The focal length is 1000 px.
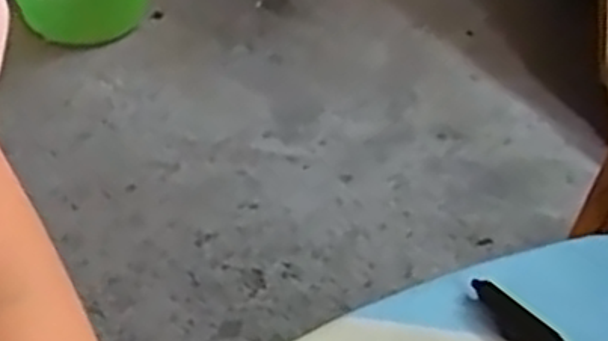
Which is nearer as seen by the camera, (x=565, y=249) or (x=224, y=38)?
(x=565, y=249)

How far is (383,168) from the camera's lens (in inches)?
73.44

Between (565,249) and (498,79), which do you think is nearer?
(565,249)

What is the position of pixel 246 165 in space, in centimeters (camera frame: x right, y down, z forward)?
(-10.4, -0.9, 181.1)

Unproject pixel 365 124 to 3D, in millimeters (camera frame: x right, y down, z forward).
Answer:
(117, -87, 1921)

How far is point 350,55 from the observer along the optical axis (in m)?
1.988

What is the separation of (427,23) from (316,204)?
0.683 meters

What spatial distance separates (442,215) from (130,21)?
2.446 ft

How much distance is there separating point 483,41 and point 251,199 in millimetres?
756

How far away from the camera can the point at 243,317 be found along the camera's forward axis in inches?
62.18

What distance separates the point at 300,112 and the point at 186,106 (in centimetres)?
22.0

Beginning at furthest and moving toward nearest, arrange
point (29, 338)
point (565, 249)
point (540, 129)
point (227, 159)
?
1. point (540, 129)
2. point (227, 159)
3. point (565, 249)
4. point (29, 338)

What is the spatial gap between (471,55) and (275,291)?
0.854 m

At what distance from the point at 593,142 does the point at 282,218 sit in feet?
2.276

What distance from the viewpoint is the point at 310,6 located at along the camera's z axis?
217.9 cm

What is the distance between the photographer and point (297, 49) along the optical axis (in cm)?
200.2

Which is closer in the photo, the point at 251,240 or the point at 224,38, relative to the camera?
the point at 251,240

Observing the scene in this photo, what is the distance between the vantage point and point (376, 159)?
187.0 centimetres

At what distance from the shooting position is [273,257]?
5.409ft

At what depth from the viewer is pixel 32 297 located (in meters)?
0.303

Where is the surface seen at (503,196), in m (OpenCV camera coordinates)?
(0.359, 0.048, 1.827)

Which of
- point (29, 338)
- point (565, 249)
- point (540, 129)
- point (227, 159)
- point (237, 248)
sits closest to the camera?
point (29, 338)

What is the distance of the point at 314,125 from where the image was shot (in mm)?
1907
